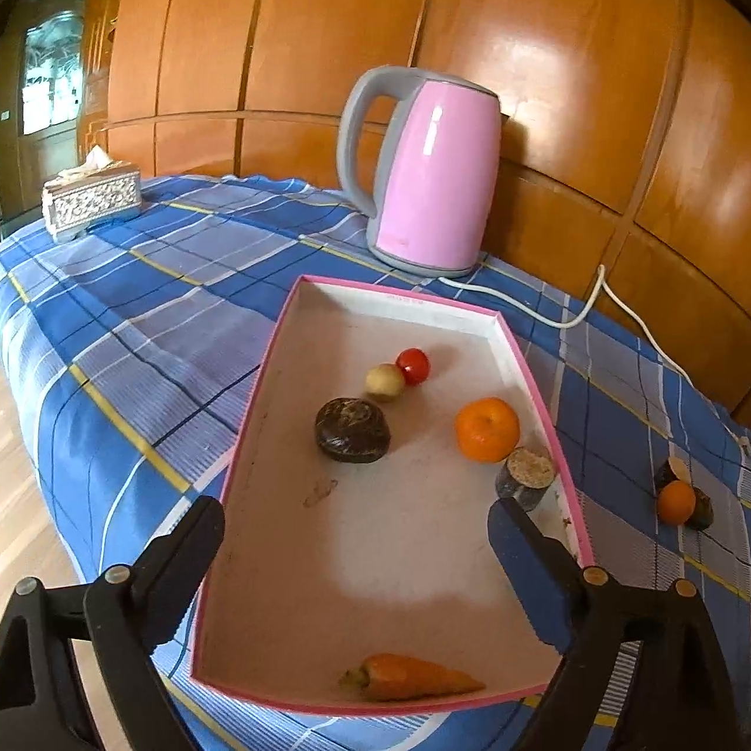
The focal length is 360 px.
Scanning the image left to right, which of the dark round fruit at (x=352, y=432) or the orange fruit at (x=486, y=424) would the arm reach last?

the orange fruit

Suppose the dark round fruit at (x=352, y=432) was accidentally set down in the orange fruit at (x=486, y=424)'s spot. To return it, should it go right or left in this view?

left

